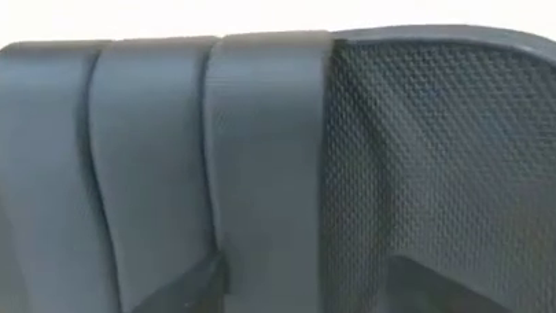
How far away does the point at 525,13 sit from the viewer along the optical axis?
12.1cm

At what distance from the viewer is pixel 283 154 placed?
0.344 feet

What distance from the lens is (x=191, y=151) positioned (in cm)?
10.7

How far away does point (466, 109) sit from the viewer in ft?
0.357

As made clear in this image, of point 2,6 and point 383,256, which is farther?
point 2,6

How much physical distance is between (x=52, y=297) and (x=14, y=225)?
2.3cm

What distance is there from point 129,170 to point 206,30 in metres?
0.066

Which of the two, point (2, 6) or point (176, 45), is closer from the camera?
point (176, 45)

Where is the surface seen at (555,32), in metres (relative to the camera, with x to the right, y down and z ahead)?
(0.071, -0.032, 0.119)

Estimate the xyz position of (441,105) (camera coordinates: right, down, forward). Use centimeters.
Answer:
(3.9, -1.2, 11.0)

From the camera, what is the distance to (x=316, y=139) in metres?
0.103

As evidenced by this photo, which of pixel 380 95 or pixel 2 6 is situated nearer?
pixel 380 95

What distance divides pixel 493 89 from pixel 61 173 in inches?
4.23

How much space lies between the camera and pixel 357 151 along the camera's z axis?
11.2 cm

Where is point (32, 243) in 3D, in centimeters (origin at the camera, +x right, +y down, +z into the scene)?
(-6.7, 2.4, 11.8)

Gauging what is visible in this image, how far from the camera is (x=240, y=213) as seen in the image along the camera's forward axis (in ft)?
0.357

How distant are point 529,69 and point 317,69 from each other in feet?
0.159

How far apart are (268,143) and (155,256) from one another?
42 millimetres

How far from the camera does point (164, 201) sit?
11.0cm

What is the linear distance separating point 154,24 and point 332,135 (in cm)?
8.8

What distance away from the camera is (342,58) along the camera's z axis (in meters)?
0.109
